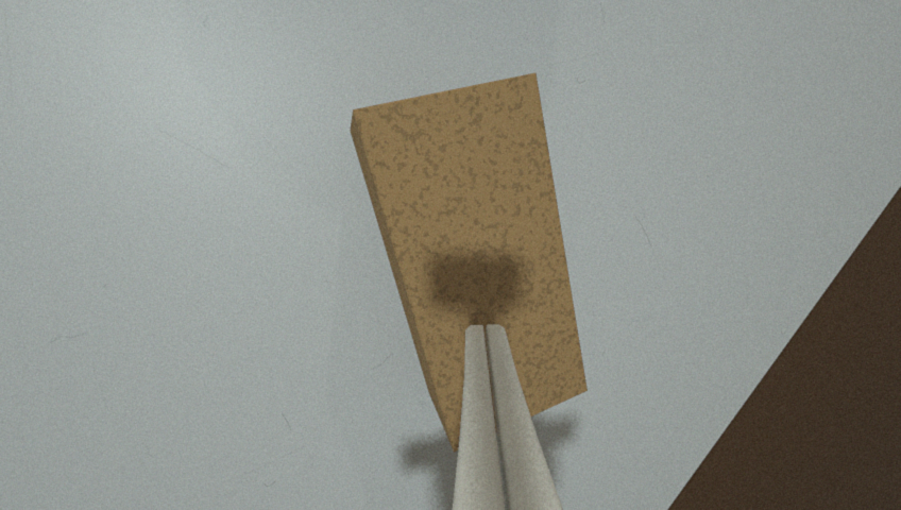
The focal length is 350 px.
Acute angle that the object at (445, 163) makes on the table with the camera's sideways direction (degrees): 76
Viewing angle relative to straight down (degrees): 20
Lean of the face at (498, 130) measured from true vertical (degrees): 90
